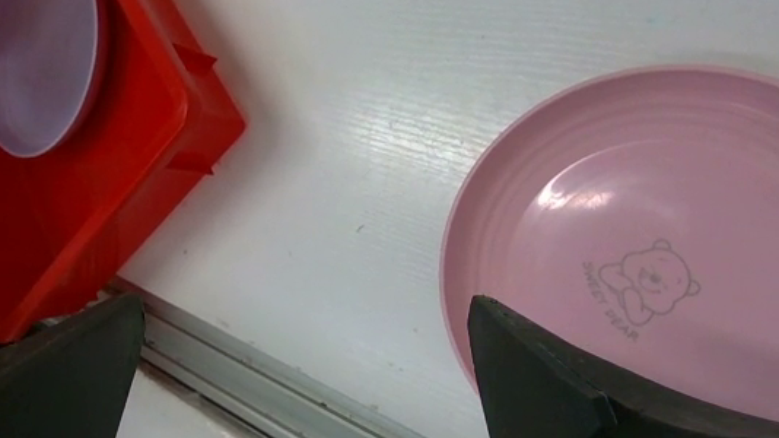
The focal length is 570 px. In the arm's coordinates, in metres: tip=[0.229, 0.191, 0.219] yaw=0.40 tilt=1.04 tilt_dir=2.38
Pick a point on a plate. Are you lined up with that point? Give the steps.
Plate: at (614, 218)
Spot straight below the gripper: (523, 283)
Error right in the picture ≈ 0.046 m
Error up in the picture ≈ 0.035 m
Picture right, in the arm's axes = (cos(yaw), sin(yaw)) = (cos(0.40), sin(0.40)) = (0.921, 0.389)
Picture up, in the arm's axes = (-sin(yaw), cos(yaw)) = (-0.389, 0.921)
Move = error right * picture right + error up * picture up = 0.046 * (0.921, 0.389) + 0.035 * (-0.389, 0.921) = (0.029, 0.050) m
Goal = tip + move = (0.229, 0.191) + (0.029, 0.050) = (0.258, 0.241) m
Distance to move = sqrt(0.029^2 + 0.050^2) = 0.058 m
Lined up (within 0.02 m)? 0.058 >= 0.02, so no
